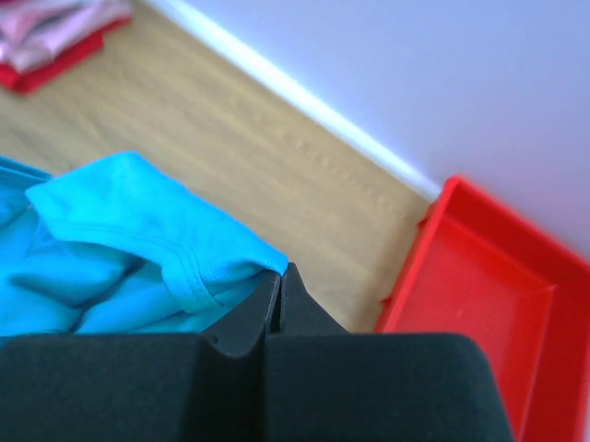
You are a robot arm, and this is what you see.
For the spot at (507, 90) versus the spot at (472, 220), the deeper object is the spot at (472, 220).
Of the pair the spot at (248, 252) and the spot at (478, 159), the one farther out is the spot at (478, 159).
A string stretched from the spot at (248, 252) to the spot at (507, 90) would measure 43.1 cm.
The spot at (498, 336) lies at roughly 55.3 cm from the camera.
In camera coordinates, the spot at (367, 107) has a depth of 57.5 cm.
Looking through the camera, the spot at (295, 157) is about 57.6 cm away.
